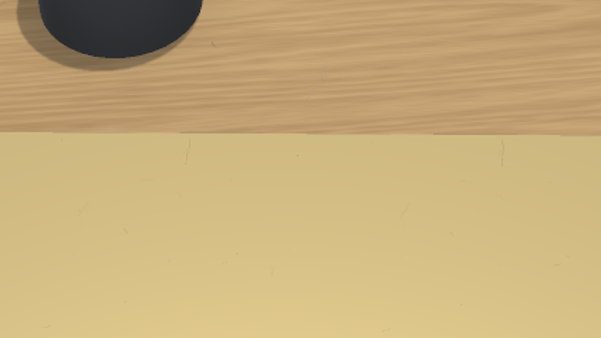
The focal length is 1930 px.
> What distance separates the spot at pixel <593, 166> from the camera?
Options: 1.085 metres | 0.213 metres | 0.630 metres | 0.366 metres
0.630 metres
> I need the actual distance from the spot at pixel <570, 269> to the spot at pixel <593, 166>, not the on-screen one.
Options: 0.043 metres | 0.023 metres | 0.155 metres | 0.082 metres
0.043 metres
> Is the gap between the camera and the spot at pixel <553, 22> smaller than 0.38 metres?
Options: No | Yes
No
